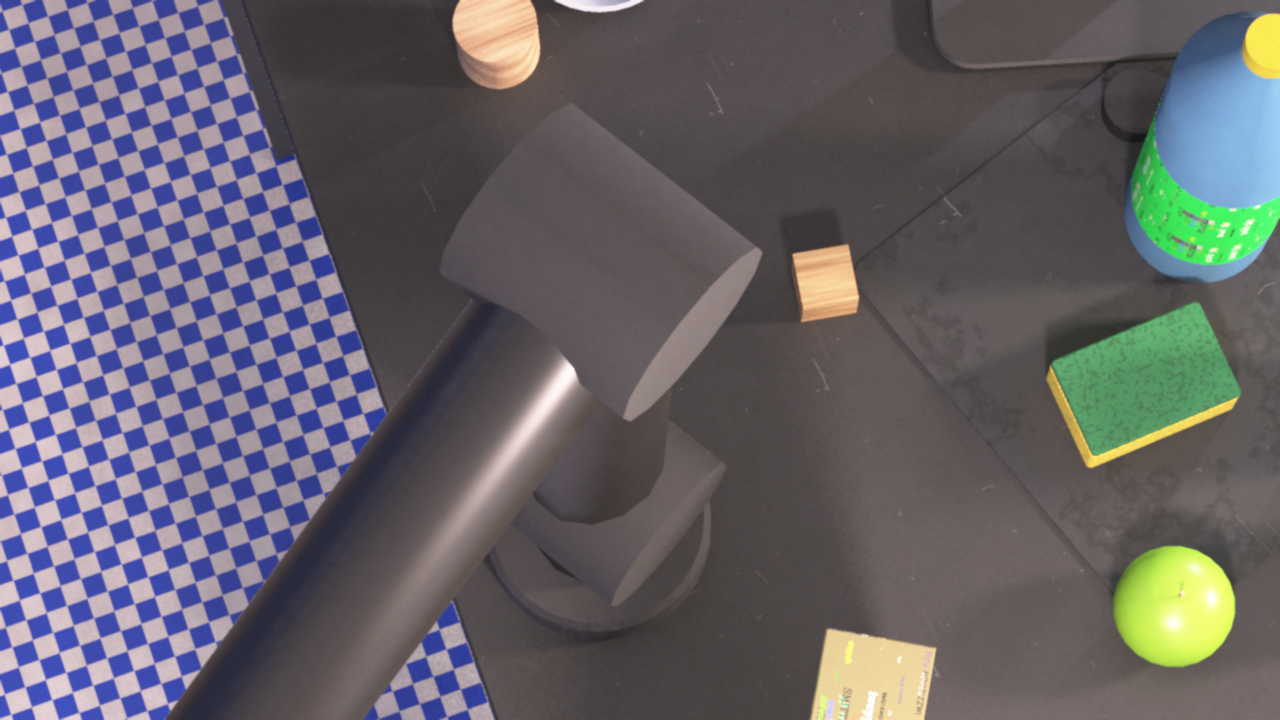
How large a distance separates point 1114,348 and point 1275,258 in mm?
125

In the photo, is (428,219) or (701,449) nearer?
(701,449)

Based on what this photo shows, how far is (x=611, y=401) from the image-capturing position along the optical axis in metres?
1.742

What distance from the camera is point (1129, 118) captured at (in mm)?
2306

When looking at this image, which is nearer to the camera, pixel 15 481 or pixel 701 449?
pixel 701 449

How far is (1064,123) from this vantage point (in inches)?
91.59

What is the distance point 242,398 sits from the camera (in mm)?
3069

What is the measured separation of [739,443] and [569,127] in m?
0.570

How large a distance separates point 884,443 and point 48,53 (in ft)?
3.608

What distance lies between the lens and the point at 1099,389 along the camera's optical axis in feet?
7.379

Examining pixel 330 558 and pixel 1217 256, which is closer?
pixel 330 558

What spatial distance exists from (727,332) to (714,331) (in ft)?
1.643

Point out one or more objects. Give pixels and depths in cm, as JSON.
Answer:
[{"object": "sponge", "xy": [1143, 384], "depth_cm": 224.9}, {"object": "cylinder", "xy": [496, 41], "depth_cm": 229.3}]

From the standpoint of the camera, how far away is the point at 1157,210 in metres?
2.218

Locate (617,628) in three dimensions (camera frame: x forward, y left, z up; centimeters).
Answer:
(222.5, 1.3, -15.3)

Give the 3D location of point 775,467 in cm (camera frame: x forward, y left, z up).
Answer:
(228.0, -7.9, -6.3)

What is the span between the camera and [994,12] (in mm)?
2333

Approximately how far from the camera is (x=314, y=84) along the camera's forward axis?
2.340 meters
